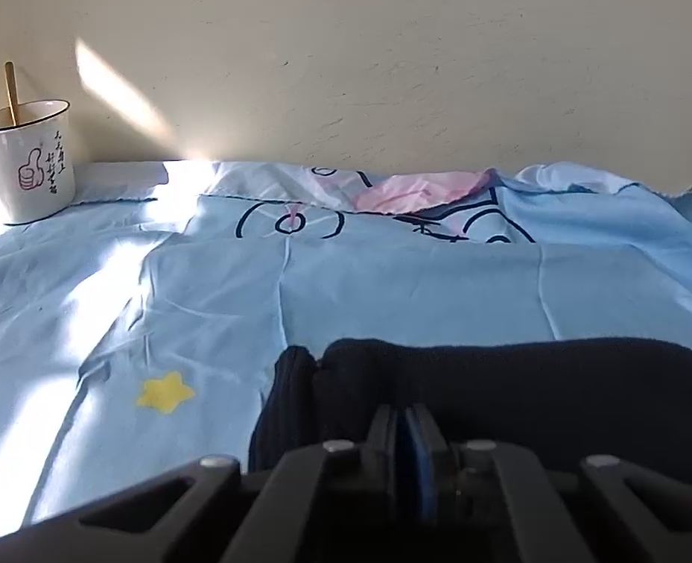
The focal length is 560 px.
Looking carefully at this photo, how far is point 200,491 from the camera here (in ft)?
0.289

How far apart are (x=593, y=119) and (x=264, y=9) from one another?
0.302 metres

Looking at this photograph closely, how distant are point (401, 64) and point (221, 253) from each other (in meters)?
0.223

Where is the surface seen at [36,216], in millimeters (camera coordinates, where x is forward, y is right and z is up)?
(411, -259, 54)

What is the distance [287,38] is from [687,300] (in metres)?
0.367

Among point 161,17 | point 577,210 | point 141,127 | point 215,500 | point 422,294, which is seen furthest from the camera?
point 141,127

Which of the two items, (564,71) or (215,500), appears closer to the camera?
(215,500)

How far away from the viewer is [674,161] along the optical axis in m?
0.465

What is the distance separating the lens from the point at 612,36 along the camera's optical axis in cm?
40.6

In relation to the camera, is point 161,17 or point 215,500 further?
point 161,17

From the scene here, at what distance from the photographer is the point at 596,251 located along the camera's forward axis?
355mm

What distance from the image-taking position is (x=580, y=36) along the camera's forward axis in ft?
1.344

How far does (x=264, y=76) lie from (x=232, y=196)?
107mm

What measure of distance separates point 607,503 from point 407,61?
42.1cm

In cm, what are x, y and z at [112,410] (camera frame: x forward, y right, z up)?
(24.4, -11.3, -6.0)

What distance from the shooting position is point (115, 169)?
46.9 centimetres

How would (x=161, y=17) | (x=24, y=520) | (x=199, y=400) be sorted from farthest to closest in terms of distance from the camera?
(x=161, y=17) > (x=199, y=400) > (x=24, y=520)

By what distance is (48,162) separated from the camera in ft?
1.312

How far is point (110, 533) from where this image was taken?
0.070 meters

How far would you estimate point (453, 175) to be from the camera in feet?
1.488

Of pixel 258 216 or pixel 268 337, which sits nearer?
pixel 268 337

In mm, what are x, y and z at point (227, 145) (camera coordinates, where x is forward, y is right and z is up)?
(482, -108, 121)

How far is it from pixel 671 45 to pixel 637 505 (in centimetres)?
47.9
